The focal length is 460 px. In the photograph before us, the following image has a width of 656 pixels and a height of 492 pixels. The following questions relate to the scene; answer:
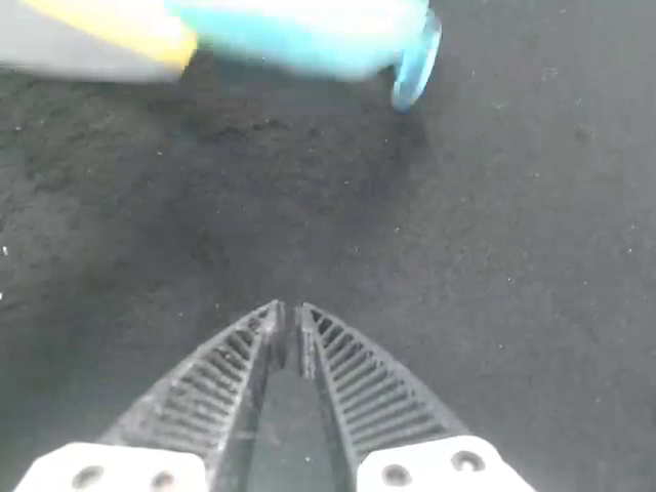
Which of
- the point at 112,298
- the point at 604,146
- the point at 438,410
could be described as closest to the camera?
the point at 438,410

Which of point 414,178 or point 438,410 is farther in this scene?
point 414,178

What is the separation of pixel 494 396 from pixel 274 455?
0.094 metres

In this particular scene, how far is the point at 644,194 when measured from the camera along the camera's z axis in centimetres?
24.3

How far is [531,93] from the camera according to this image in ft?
0.822

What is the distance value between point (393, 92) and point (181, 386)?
0.188 meters

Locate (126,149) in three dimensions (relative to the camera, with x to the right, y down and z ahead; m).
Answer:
(-0.086, -0.040, 0.204)

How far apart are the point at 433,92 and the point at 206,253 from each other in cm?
14.1

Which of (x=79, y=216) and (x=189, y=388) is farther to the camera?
(x=79, y=216)

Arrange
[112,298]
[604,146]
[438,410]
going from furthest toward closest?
[604,146], [112,298], [438,410]

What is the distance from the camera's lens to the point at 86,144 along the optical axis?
7.94 inches

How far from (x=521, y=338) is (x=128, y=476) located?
17.9 cm

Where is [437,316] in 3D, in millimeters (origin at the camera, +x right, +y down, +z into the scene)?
(50, 34, 203)

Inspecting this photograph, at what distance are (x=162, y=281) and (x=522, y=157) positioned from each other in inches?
7.19

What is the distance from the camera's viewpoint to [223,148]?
212mm

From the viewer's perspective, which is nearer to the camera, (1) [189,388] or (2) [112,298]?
(1) [189,388]

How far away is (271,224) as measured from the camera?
0.204 meters

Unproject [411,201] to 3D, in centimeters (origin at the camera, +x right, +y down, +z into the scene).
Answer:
(4.2, -1.8, 21.9)

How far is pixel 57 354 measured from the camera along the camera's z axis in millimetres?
174

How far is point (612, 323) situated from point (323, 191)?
14.7 cm

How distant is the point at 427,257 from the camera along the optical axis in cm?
21.1

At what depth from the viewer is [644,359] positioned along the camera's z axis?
213 mm

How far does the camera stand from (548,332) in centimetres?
20.9
